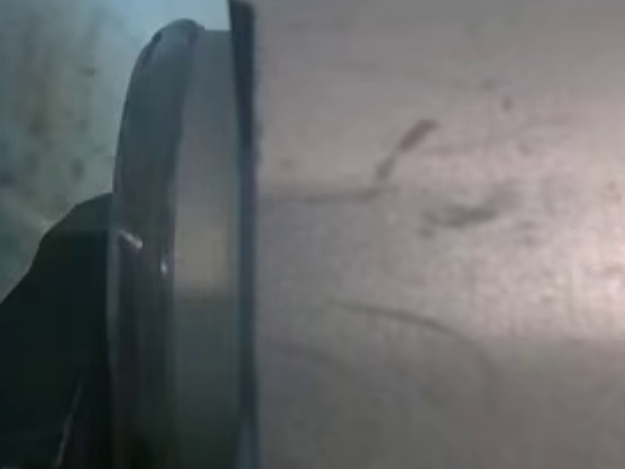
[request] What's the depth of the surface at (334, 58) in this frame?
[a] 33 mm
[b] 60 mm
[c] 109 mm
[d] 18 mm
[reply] [b]
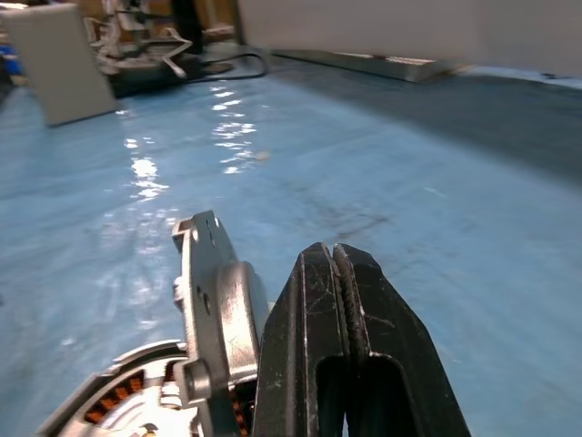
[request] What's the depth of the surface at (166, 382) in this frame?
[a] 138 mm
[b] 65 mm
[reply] [a]
